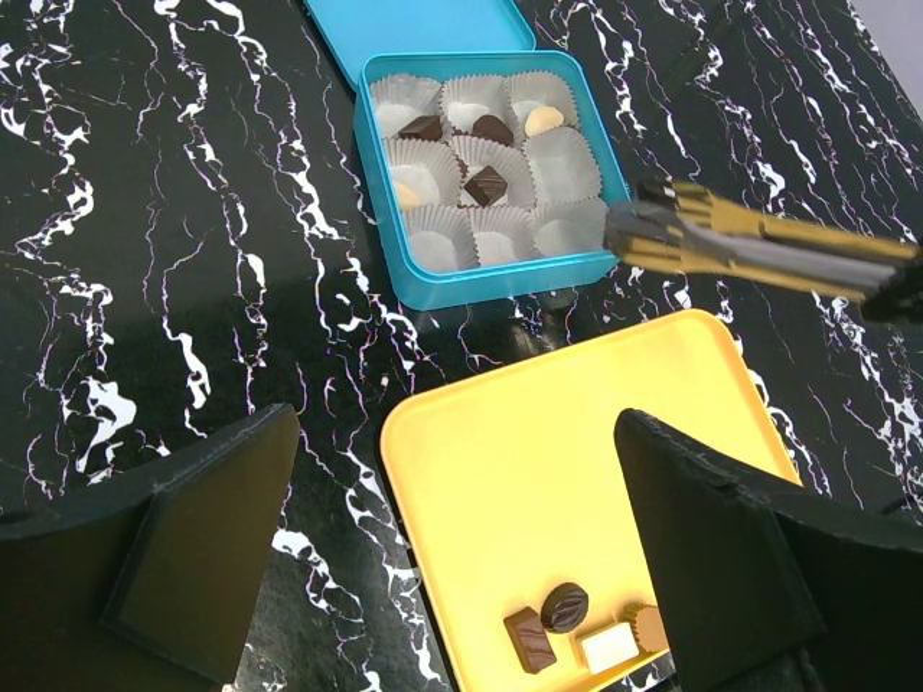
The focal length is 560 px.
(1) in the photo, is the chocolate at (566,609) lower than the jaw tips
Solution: yes
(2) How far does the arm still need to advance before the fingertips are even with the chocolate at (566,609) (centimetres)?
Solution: approximately 2.7 cm
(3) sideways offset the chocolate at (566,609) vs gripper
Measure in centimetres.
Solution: 6.9 cm right
